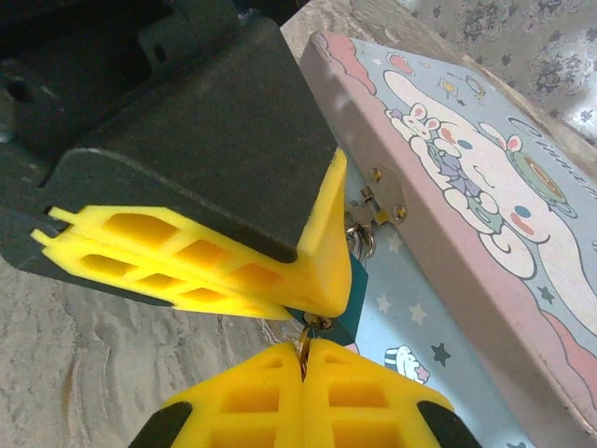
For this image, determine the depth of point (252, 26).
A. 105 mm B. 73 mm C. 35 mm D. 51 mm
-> B. 73 mm
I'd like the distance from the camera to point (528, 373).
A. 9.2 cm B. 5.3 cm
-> A. 9.2 cm
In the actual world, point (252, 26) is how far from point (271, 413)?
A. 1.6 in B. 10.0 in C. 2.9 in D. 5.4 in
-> C. 2.9 in
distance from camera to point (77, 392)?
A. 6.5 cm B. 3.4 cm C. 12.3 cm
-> C. 12.3 cm
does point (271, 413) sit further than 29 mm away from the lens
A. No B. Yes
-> B. Yes
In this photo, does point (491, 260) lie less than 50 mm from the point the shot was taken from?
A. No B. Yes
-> A. No
